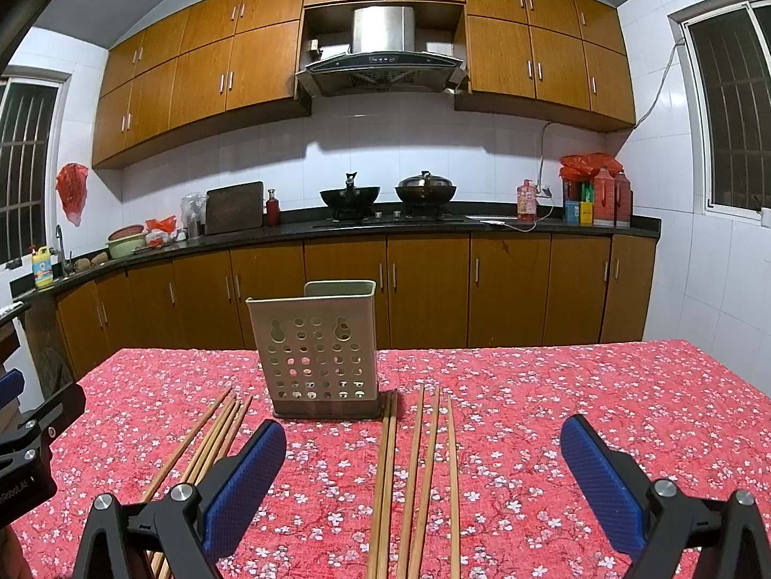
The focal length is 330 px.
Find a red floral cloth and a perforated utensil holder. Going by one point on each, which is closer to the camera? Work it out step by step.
Red floral cloth: pixel (539, 568), depth ≈ 17.9 cm
Perforated utensil holder: pixel (316, 341), depth ≈ 32.5 cm
Compare the depths: 17.9 < 32.5
Closer to the camera: red floral cloth
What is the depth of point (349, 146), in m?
1.771
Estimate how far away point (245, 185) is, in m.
1.733
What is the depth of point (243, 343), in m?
1.524
